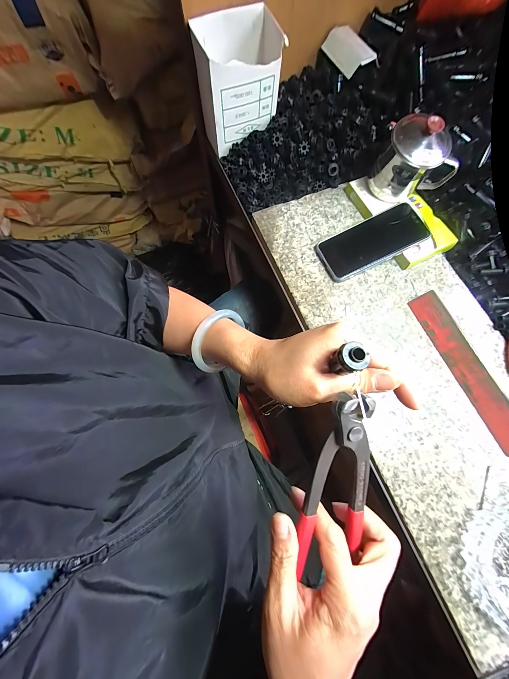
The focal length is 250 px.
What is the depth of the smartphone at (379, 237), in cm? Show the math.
Edge pixels: (323, 266), (420, 218)
Real size across the line of sight ≈ 16.8 cm
Size in the image = √((420 − 323)² + (266 − 218)²) = 108 px
Depth = focal length × real size / size in the image = 250 × 16.8 / 108 = 38.9 cm
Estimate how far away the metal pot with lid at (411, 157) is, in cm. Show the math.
Edge pixels: (434, 114), (391, 205)
Real size across the line of sight ≈ 15.0 cm
Size in the image = √((434 − 391)² + (205 − 114)²) = 101 px
Depth = focal length × real size / size in the image = 250 × 15.0 / 101 = 37.1 cm
